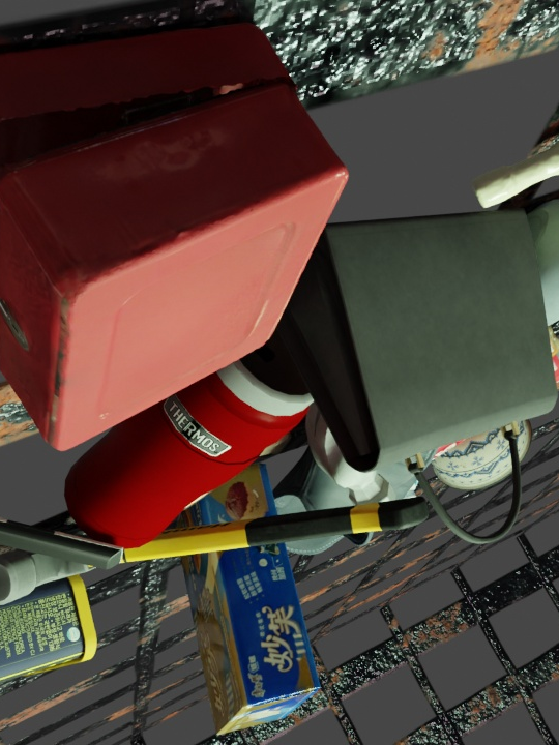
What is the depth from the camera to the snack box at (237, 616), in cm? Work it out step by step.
Edge pixels: (217, 489), (273, 722)
Actual span across the view ≈ 21.7 cm
Span in the image = √((273 - 217)² + (722 - 489)²) = 240 px
Focal length ≈ 950 px
Depth = focal length × actual span / span in the image = 950 × 21.7 / 240 = 85.9 cm
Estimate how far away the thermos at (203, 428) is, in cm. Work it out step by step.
Edge pixels: (77, 525), (293, 362)
Actual span across the view ≈ 17.6 cm
Span in the image = √((293 - 77)² + (525 - 362)²) = 271 px
Depth = focal length × actual span / span in the image = 950 × 17.6 / 271 = 61.7 cm
